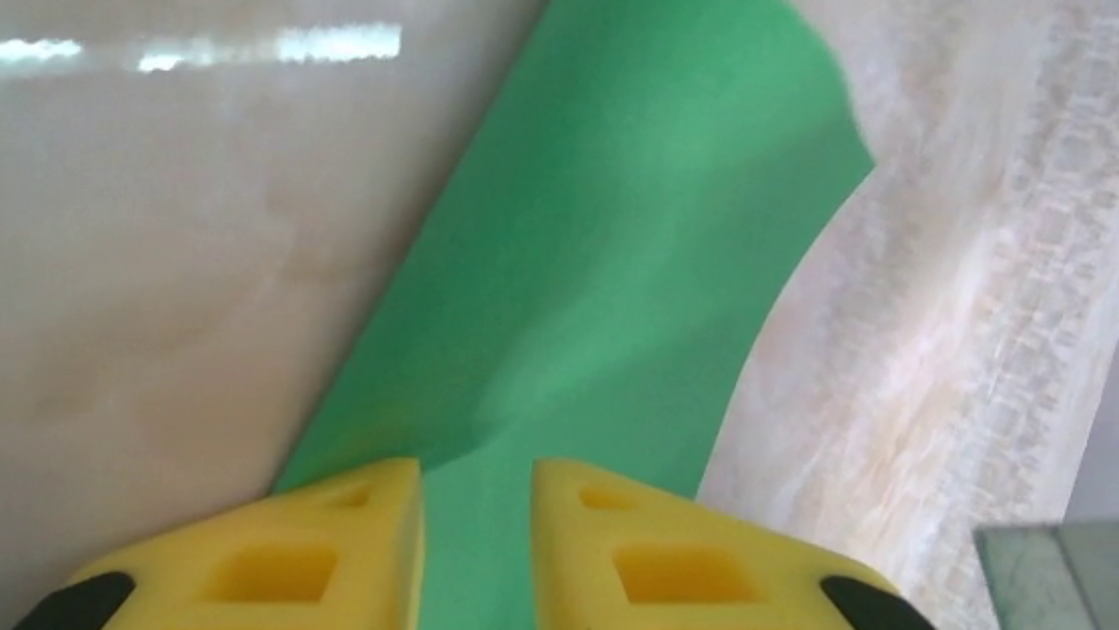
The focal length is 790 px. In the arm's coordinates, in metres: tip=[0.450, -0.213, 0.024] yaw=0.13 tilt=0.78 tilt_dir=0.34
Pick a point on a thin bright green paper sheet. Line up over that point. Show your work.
Thin bright green paper sheet: pixel (666, 149)
Going straight down, the gripper lands at: (457, 481)
Offset right in the image ≈ 0.036 m
Offset up in the image ≈ 0.036 m
Image right, in the arm's axes = (cos(yaw), sin(yaw)) = (cos(0.13), sin(0.13)) = (0.992, 0.130)
Image up, in the arm's axes = (-sin(yaw), cos(yaw)) = (-0.130, 0.992)
Move = offset right * image right + offset up * image up = 0.036 * (0.992, 0.130) + 0.036 * (-0.130, 0.992) = (0.031, 0.040) m
Target = tip + move = (0.450, -0.213) + (0.031, 0.040) = (0.481, -0.173) m
Distance to move = sqrt(0.031^2 + 0.040^2) = 0.051 m
Already lined up (within 0.02 m)? 0.051 >= 0.02, so no
